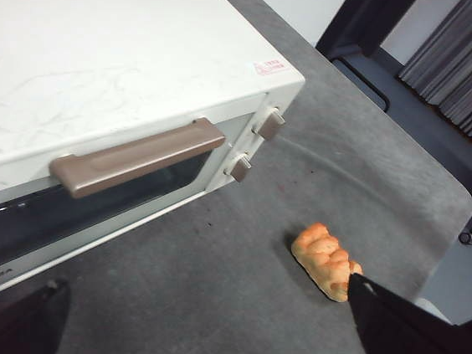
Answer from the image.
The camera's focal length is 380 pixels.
Operator: Where's the handle at [85, 174] relative to you, gripper frame, all three ways? Round it.
Robot: 8 cm to the left, then 0 cm up, then 12 cm forward
Operator: For the next grasp on the golden-orange bread at [316, 249], shift left or shift right?
Robot: right
Operator: From the tips of the fingers, how far forward along the approach axis is the golden-orange bread at [316, 249]? Round it.
Robot: 34 cm
